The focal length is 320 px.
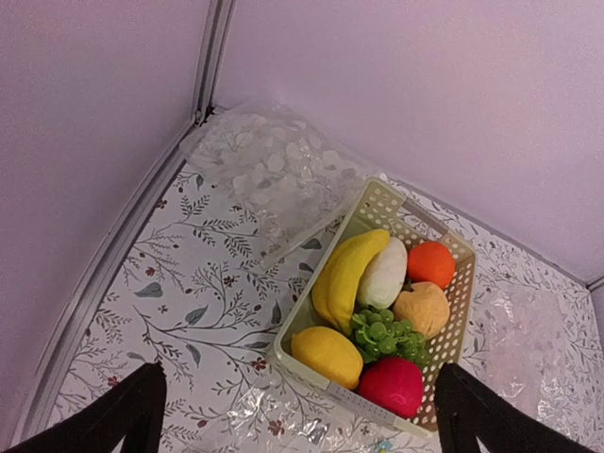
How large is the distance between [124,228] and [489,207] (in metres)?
0.68

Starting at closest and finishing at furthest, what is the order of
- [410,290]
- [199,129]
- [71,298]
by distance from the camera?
[71,298] < [410,290] < [199,129]

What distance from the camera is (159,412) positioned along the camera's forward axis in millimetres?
86

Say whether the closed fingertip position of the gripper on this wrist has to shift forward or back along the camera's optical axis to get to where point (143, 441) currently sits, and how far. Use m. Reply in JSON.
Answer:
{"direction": "back", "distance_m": 0.018}

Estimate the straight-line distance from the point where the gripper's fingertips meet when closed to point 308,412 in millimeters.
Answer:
280

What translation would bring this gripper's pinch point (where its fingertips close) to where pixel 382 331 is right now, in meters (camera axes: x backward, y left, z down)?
(-0.225, -0.088, 0.064)

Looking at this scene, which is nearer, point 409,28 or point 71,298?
point 71,298

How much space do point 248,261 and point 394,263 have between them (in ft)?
0.63

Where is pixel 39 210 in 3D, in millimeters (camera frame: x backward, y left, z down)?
(-224, 233, -10)

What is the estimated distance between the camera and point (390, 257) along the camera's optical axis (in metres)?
0.42

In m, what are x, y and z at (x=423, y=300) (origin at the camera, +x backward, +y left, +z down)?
(-0.370, -0.154, 0.097)

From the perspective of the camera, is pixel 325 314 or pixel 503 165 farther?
pixel 503 165

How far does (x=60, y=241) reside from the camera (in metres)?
0.28

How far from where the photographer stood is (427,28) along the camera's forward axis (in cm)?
39.5

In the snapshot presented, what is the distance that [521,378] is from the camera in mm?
434

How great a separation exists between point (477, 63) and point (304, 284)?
0.43 metres

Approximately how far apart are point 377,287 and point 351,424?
0.17m

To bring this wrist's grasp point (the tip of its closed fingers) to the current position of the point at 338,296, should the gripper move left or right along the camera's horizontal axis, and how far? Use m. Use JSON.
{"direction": "right", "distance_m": 0.044}

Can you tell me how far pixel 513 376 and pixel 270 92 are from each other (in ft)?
2.18

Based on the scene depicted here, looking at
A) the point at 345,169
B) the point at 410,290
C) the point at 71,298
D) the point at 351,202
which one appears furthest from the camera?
the point at 345,169

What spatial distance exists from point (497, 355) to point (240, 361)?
0.43 m

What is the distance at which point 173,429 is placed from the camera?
0.27 meters

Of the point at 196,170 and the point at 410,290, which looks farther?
the point at 196,170

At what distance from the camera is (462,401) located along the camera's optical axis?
74 mm

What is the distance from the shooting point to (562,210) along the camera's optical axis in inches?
22.22

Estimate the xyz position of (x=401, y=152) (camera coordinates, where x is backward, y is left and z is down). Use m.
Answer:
(-0.574, -0.192, -0.131)

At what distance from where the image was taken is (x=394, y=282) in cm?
39.5
